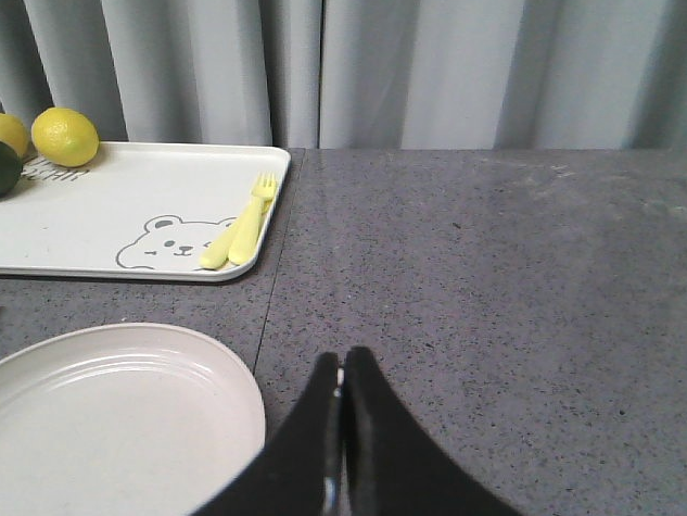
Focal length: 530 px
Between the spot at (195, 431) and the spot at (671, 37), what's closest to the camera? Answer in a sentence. Looking at the spot at (195, 431) and the spot at (671, 37), what sits nearer the lens is the spot at (195, 431).
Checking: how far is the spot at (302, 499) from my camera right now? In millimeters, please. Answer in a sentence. The camera sees the spot at (302, 499) at a depth of 64 mm.
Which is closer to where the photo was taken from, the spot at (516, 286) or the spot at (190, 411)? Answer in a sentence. Between the spot at (516, 286) and the spot at (190, 411), the one that comes first in depth is the spot at (190, 411).
